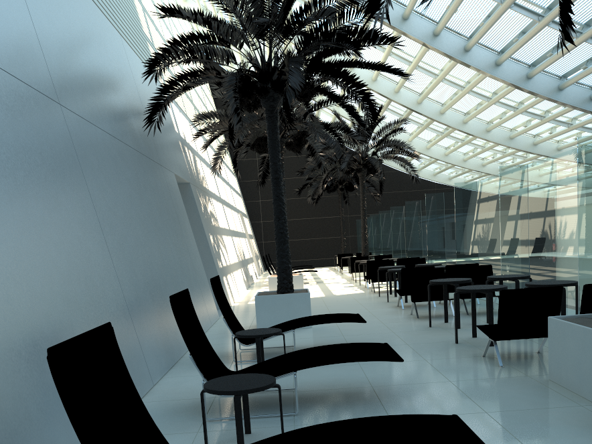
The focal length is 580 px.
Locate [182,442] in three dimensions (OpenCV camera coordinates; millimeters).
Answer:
(-921, 1768, 4513)

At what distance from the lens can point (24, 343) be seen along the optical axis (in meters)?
4.03

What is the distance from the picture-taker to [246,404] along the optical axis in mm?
4622

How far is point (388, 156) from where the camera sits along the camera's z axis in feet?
79.9

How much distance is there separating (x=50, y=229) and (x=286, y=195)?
30.7 metres

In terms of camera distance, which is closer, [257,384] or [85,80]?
[257,384]

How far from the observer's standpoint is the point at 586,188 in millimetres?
7653

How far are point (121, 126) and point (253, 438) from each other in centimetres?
625

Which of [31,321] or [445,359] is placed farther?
[445,359]

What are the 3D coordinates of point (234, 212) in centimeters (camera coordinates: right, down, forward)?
(-268, -37, 2572)

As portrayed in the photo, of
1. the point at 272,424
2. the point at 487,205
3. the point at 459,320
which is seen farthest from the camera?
the point at 487,205

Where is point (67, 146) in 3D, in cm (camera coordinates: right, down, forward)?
(-243, -79, 646)

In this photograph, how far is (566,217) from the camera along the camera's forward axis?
9049 millimetres

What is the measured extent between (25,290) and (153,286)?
3.75 m

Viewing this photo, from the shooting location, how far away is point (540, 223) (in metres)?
9.97

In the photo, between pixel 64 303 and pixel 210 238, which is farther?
pixel 210 238

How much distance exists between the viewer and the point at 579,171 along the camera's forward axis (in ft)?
25.1

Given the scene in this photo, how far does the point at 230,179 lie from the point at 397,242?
10.8 m

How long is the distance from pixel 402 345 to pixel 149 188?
487 centimetres

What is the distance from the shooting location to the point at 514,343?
7.74 metres

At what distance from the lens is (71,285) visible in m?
5.21

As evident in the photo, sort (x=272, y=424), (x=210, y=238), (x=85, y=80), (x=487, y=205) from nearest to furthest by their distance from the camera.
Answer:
(x=272, y=424) < (x=85, y=80) < (x=487, y=205) < (x=210, y=238)

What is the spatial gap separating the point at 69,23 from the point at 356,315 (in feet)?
18.1
